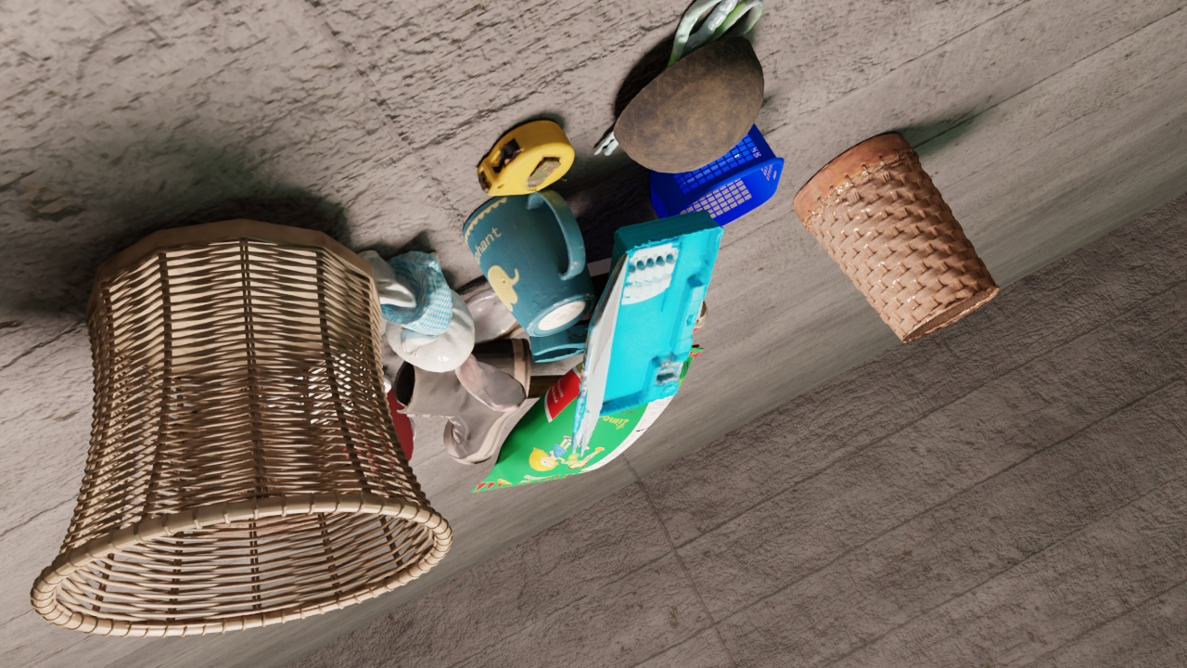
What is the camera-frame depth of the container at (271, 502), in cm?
83.0
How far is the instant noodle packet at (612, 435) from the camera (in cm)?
97.0
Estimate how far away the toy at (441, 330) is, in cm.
72.5
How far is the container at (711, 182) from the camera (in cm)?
77.1
